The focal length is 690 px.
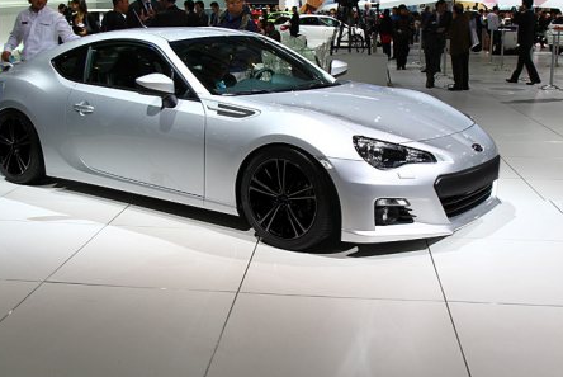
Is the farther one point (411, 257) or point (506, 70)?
point (506, 70)

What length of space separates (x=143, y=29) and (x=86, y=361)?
2.81 metres

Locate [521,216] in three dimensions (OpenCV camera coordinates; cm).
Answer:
(165, 19, 480)

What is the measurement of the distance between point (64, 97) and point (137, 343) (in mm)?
2545

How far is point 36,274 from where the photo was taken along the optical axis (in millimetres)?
3709

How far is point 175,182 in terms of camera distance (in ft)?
14.4

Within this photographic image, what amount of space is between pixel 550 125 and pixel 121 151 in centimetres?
605

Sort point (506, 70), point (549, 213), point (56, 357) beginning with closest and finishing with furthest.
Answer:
point (56, 357)
point (549, 213)
point (506, 70)

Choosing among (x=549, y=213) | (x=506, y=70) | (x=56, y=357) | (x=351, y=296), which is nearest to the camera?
(x=56, y=357)

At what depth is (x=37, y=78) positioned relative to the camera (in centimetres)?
514

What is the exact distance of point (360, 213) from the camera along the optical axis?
12.2 ft

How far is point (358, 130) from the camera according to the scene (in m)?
3.85

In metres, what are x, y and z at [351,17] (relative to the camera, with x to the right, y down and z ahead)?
(1.34, -3.27, 13.02)

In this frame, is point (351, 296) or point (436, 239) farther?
point (436, 239)

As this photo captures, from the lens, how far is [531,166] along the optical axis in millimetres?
6372

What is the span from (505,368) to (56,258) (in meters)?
2.49

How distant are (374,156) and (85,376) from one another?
188cm

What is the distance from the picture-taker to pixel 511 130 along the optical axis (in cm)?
835

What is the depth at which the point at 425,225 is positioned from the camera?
381cm

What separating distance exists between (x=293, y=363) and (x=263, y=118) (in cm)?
163

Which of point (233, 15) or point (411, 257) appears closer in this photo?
point (411, 257)

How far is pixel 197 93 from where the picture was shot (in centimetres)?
429

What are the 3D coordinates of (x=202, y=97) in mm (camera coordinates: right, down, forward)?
(-495, -570, 4260)
